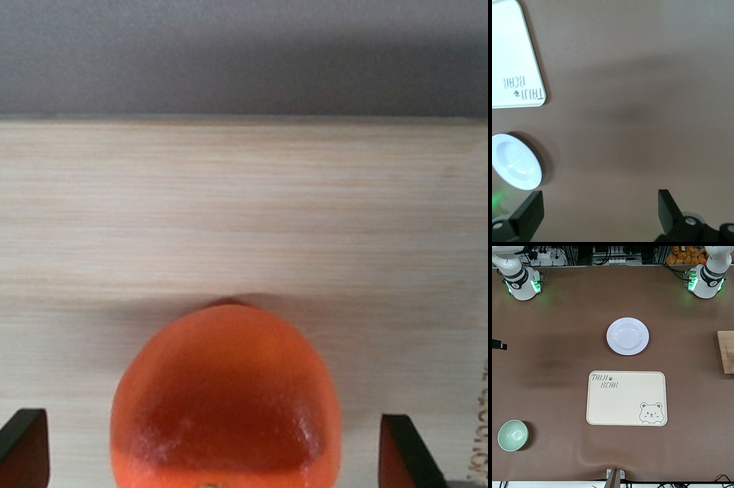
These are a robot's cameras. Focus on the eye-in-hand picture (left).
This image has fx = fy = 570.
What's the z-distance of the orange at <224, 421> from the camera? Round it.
16 cm.
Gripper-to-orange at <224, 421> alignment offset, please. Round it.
Right by 0 cm / up by 1 cm.
